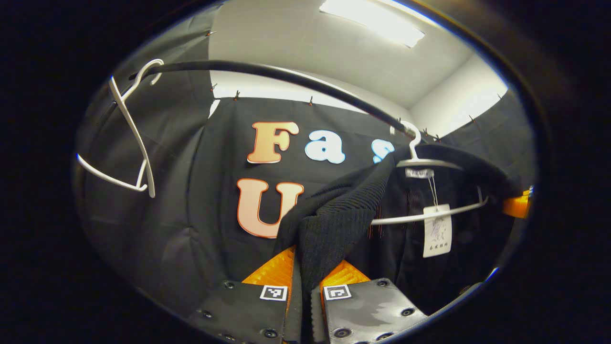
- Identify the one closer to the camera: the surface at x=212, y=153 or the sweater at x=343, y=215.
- It looks like the sweater at x=343, y=215 is nearer.
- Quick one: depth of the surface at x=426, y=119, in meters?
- Roughly 1.483 m.
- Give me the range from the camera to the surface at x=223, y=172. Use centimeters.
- The camera is 77.7 cm from the surface at x=223, y=172.
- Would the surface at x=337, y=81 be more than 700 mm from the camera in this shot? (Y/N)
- Y
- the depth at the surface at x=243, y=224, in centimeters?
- It's 69.3 cm away.
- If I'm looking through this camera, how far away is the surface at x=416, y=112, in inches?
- The surface at x=416, y=112 sits about 65.4 in away.
